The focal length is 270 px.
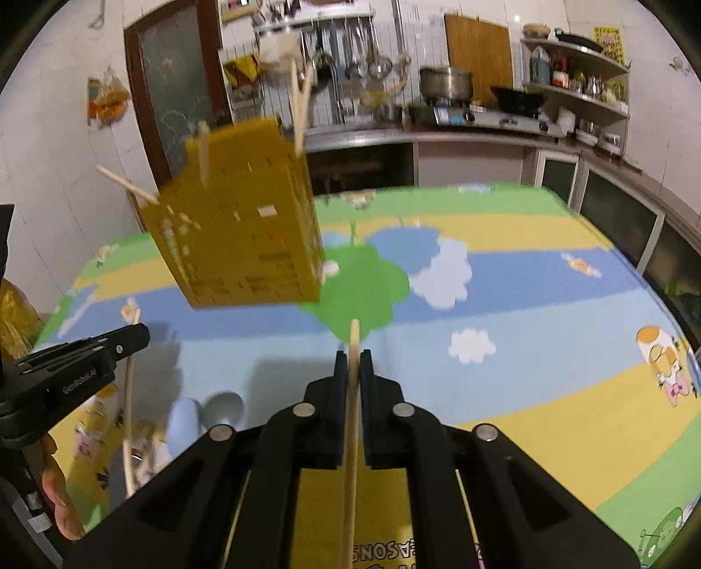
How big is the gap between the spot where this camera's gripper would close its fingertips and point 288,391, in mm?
83

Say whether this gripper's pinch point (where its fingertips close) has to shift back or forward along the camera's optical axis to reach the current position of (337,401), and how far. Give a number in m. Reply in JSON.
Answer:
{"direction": "back", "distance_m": 0.048}

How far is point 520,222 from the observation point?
1.081 ft

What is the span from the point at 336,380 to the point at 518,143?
1.189m

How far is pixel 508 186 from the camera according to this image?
1.401 ft

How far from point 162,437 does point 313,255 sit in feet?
0.694

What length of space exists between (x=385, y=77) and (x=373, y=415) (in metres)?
1.476

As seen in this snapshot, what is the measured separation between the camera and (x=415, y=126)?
96.6 centimetres

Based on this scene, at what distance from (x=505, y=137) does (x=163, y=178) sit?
6.144 feet

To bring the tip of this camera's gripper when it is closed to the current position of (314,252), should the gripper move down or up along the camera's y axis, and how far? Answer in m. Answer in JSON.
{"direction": "up", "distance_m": 0.069}

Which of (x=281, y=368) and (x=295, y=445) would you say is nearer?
(x=295, y=445)

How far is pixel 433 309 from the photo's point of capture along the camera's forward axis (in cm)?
22.9

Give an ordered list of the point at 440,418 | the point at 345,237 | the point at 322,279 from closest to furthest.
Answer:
the point at 440,418 → the point at 322,279 → the point at 345,237

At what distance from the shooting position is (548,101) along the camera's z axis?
1.079 meters

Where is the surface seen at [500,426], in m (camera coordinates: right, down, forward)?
(0.099, 0.093, 0.143)

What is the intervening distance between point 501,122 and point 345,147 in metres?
0.668

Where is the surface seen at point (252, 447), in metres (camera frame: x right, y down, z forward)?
(-0.028, 0.044, 0.062)

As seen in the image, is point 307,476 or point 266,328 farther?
point 266,328

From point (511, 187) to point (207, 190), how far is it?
0.499 meters

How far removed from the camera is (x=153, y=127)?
3.531 ft

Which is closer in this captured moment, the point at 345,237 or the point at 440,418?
the point at 440,418

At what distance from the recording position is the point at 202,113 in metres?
1.108

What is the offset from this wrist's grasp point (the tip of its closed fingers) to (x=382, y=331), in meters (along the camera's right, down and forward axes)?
(0.024, 0.000, 0.090)

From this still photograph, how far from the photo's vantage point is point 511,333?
19.8 cm

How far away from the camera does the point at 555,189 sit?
97.2cm

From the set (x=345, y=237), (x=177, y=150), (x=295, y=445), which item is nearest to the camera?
(x=295, y=445)

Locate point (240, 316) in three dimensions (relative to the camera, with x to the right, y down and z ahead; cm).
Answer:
(-10.9, 2.9, 24.8)
